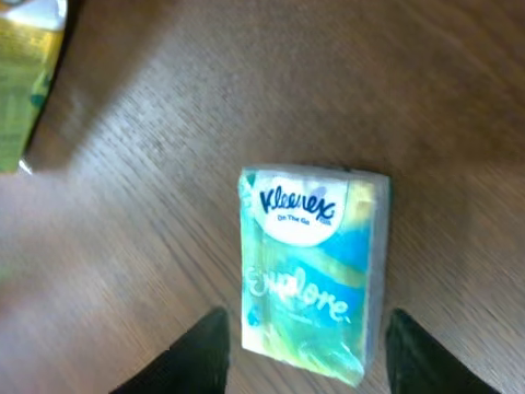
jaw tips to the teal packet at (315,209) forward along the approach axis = 0.030 m
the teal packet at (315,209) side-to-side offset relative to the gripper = 0.003 m to the right
